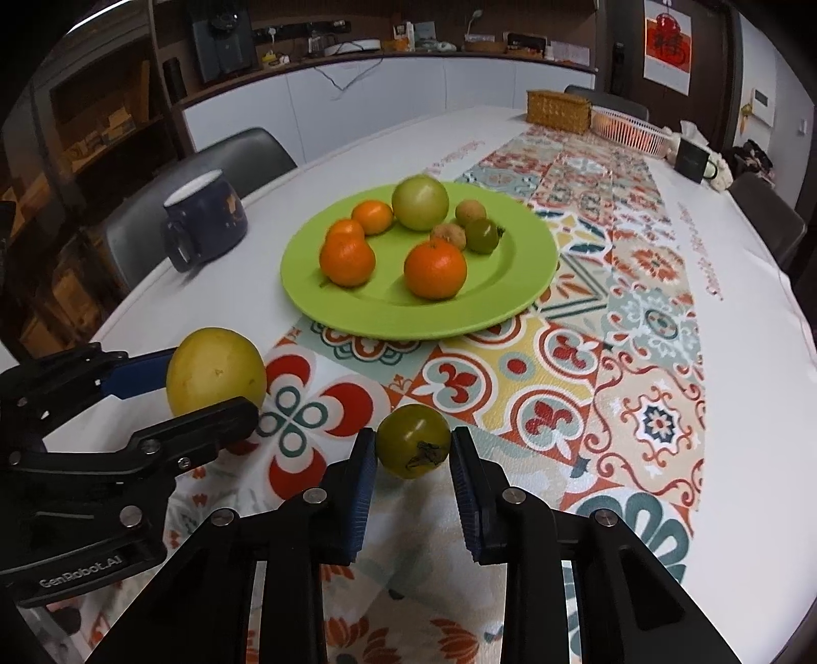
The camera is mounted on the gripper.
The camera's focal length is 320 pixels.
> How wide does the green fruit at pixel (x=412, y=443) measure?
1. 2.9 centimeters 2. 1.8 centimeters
1. 2.9 centimeters
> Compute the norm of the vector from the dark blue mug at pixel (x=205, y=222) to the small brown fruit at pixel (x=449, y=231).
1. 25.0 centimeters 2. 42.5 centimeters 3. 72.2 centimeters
1. 25.0 centimeters
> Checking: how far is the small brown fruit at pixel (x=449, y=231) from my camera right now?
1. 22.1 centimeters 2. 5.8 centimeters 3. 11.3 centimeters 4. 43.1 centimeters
1. 22.1 centimeters
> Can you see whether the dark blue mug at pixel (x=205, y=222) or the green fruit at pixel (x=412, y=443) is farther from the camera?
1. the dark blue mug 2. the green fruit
1. the dark blue mug
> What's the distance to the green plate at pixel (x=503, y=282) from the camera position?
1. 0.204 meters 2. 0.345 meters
1. 0.204 meters
